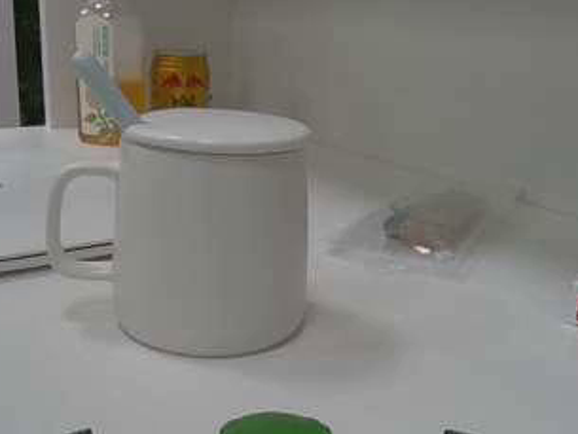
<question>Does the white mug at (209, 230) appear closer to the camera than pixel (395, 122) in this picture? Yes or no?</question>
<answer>Yes.</answer>
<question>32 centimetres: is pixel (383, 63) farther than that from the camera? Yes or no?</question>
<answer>Yes.</answer>
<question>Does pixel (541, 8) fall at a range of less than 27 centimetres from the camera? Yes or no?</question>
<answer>No.</answer>
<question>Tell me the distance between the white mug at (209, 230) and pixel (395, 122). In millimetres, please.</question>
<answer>Approximately 453 millimetres.</answer>
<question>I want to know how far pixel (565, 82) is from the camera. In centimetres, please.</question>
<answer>Approximately 57.9 centimetres.</answer>
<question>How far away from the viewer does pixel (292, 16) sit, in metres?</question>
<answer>Approximately 0.840 metres.</answer>
